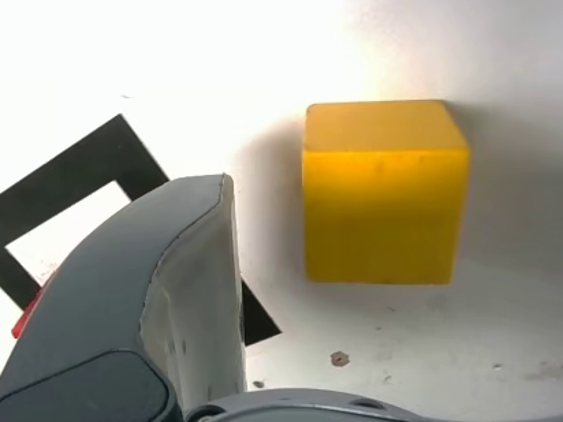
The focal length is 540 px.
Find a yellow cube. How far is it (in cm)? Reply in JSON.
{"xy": [384, 191], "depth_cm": 13.4}
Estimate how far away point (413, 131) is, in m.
0.140
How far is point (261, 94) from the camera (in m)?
0.169
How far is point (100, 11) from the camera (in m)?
0.164
